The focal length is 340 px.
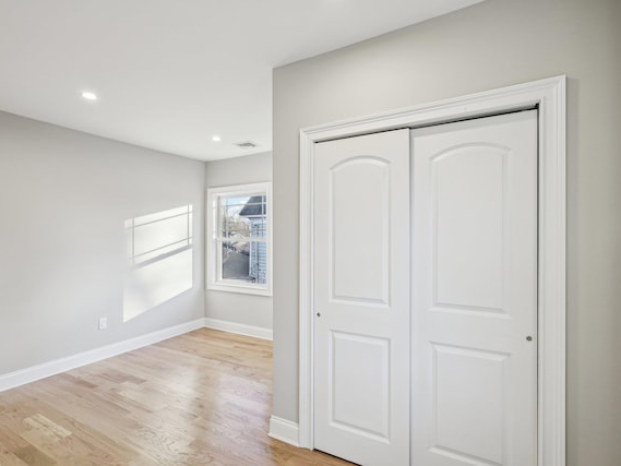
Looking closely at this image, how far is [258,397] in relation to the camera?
9.71 feet

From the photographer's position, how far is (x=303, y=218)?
2.24 metres

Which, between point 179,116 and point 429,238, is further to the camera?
point 179,116

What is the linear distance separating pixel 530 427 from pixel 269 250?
11.7 ft

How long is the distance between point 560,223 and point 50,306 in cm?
429

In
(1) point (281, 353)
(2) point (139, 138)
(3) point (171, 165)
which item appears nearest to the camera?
(1) point (281, 353)

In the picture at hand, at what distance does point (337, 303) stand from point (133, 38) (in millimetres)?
2036

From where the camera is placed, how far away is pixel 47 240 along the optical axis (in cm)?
338

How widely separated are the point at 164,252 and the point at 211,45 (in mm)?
3242

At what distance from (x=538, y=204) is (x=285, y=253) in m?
1.47

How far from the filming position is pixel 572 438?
157cm

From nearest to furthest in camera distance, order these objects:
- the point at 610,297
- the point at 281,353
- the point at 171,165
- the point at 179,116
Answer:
1. the point at 610,297
2. the point at 281,353
3. the point at 179,116
4. the point at 171,165

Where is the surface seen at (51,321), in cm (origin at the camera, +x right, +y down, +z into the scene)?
(-266, 91, 341)

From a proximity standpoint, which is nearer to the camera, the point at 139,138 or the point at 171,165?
the point at 139,138

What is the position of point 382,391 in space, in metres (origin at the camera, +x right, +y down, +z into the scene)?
(0.42, 0.94, 2.02)

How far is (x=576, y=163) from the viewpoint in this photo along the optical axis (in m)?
1.57

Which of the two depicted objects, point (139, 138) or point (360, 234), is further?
point (139, 138)

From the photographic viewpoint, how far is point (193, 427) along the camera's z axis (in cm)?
248

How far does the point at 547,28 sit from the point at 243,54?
1669 mm

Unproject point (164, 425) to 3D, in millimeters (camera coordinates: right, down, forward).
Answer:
(-1094, 1435, 2505)

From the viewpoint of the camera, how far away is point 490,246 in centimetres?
177

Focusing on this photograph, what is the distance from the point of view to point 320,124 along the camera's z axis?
2202 millimetres

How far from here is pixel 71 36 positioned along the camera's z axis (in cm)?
196
